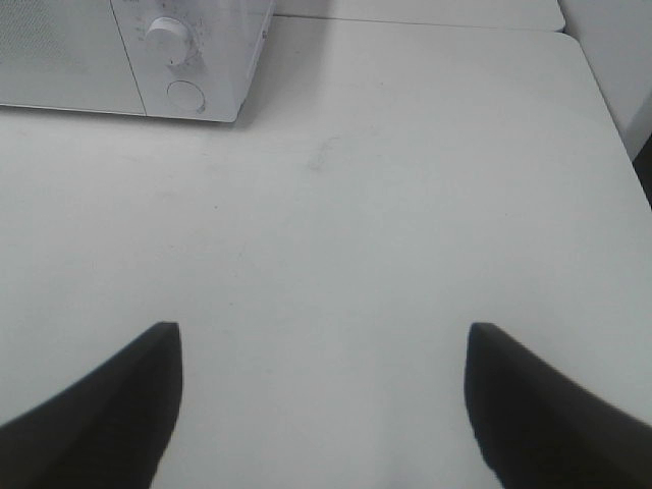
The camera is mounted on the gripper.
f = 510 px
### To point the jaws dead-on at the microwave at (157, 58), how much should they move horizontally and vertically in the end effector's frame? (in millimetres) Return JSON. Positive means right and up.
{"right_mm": -140, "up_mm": 49}

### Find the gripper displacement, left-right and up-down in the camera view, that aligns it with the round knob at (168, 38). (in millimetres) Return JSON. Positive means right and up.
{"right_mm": -125, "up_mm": 66}

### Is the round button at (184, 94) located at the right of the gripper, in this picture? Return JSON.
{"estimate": false}

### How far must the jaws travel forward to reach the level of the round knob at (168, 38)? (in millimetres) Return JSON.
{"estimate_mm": 363}

